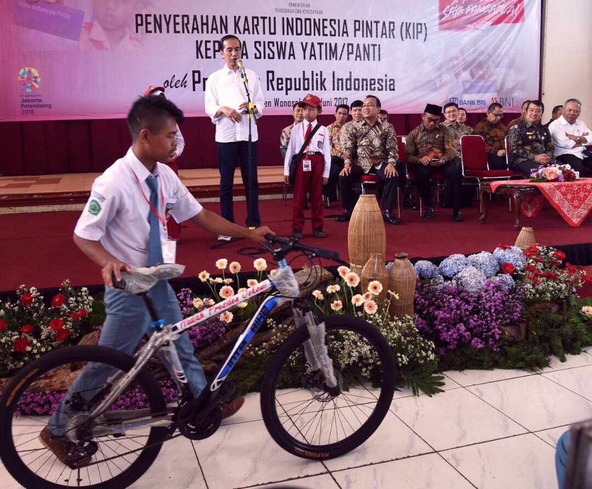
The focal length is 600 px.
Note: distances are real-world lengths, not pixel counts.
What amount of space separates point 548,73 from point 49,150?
8473mm

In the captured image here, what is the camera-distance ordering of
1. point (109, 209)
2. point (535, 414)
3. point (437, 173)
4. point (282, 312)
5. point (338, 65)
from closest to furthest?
point (109, 209), point (535, 414), point (282, 312), point (437, 173), point (338, 65)

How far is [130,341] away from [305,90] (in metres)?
7.28

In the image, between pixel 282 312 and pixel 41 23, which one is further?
pixel 41 23

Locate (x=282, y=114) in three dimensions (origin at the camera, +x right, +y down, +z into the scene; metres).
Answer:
(-0.21, -1.98, 9.13)

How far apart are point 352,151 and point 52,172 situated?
5.02 meters

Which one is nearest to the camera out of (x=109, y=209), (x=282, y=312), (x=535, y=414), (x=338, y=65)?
(x=109, y=209)

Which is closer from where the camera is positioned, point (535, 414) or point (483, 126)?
point (535, 414)

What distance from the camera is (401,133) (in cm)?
978

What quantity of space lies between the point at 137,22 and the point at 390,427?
23.7ft

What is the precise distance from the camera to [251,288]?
2174 mm

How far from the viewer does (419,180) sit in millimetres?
6812

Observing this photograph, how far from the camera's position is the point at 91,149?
29.5 feet

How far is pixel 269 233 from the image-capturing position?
7.18 feet

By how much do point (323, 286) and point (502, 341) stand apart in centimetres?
110

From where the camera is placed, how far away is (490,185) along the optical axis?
6.33 meters

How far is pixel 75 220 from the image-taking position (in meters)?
6.38

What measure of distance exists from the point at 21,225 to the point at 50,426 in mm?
4639

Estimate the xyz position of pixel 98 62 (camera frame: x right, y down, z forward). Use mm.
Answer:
(-2689, -2469, 8102)

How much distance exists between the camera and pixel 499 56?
9773 millimetres

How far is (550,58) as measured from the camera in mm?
10453

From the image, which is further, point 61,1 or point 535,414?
point 61,1

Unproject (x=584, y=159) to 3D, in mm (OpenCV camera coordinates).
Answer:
(3603, -1063, 7445)
